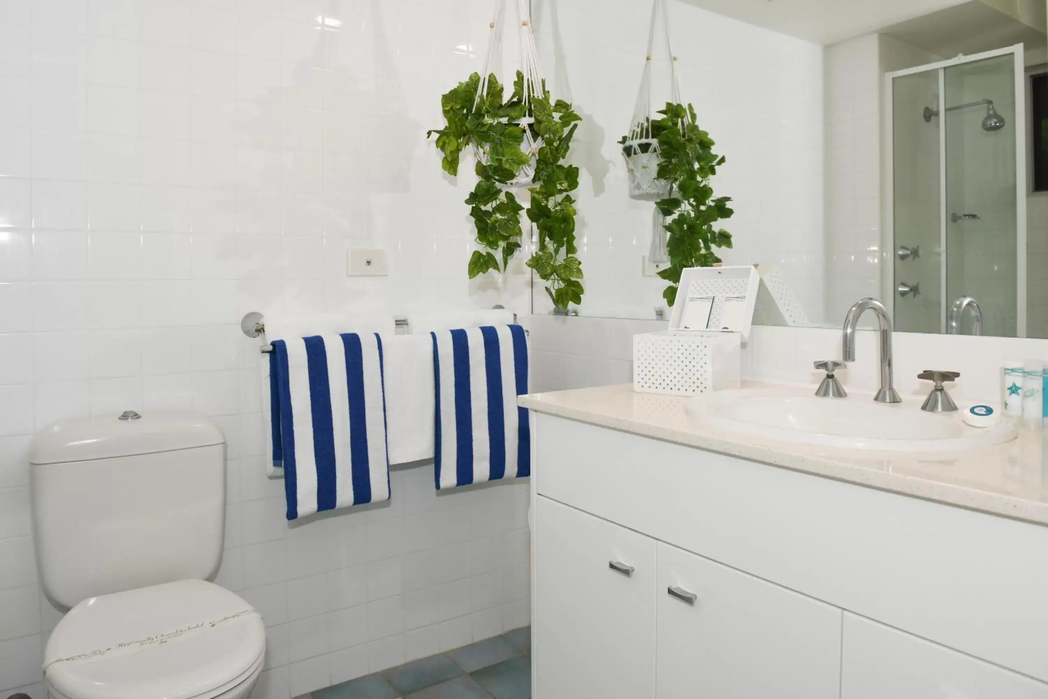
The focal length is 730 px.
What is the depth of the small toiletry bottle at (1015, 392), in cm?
118.1
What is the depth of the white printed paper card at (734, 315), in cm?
160.6
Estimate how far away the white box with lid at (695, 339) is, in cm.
159.8
